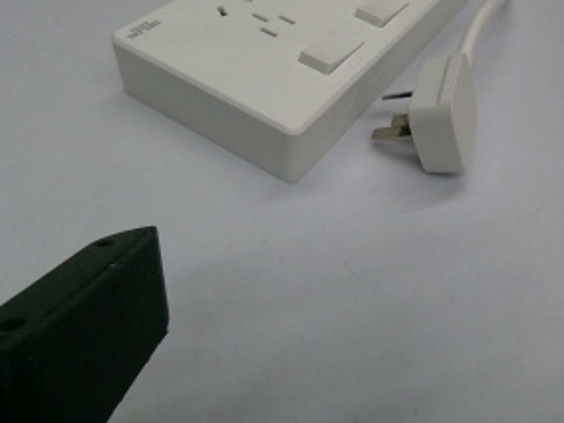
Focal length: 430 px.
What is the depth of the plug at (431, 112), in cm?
15.7
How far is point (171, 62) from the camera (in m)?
0.157
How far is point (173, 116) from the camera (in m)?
0.172
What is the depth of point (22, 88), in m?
0.172
